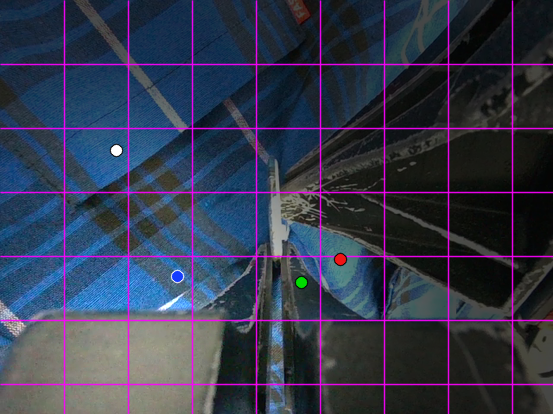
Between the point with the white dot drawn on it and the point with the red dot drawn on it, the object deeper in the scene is the point with the red dot drawn on it.
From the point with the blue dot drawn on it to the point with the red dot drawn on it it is 7 centimetres.
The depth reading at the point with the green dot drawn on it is 10 centimetres.
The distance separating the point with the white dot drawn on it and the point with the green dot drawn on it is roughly 8 centimetres.
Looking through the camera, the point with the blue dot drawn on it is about 13 centimetres away.
